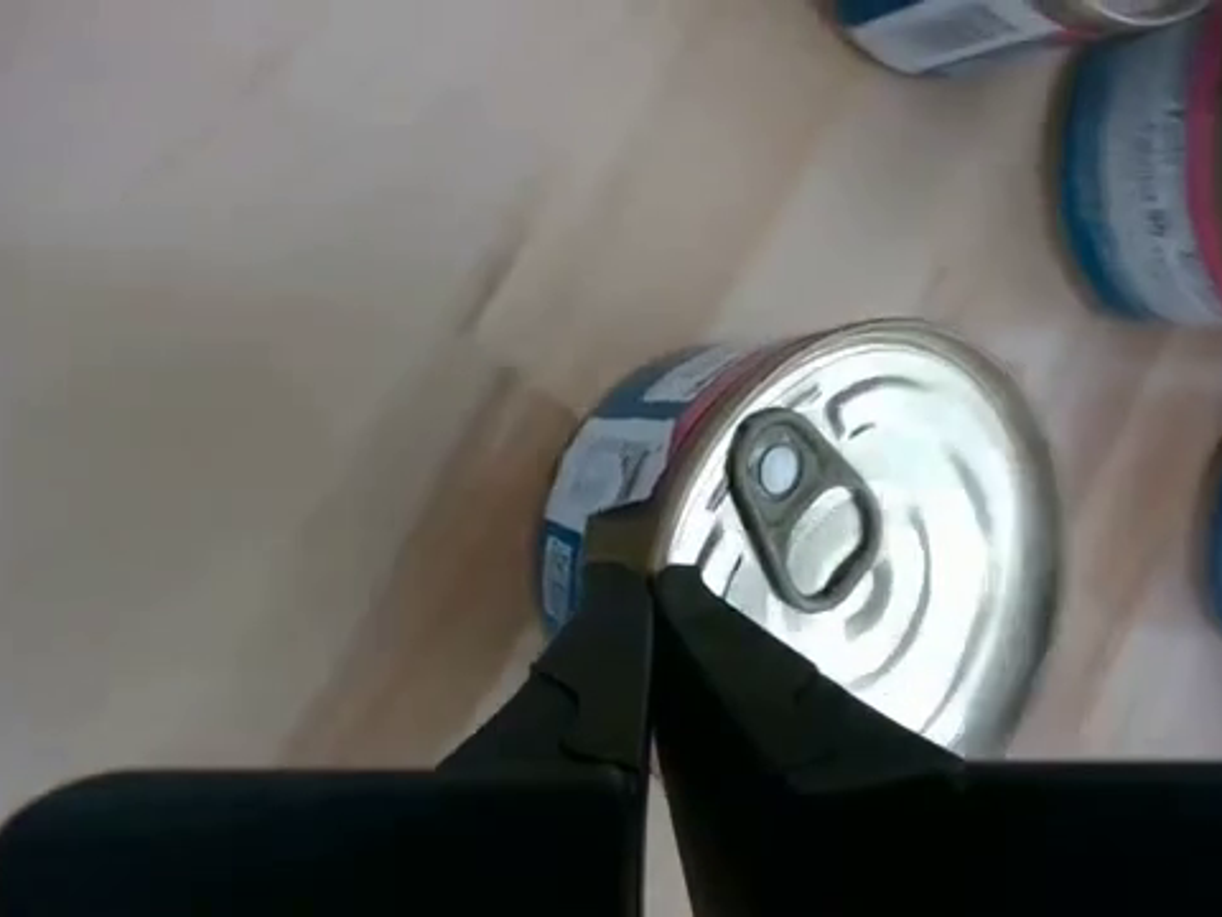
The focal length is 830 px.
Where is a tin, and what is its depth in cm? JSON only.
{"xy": [826, 459], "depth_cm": 11.6}
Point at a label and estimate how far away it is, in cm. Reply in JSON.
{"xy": [927, 36], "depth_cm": 14.6}
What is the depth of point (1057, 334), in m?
0.19
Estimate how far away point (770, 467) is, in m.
0.11
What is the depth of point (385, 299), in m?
0.12
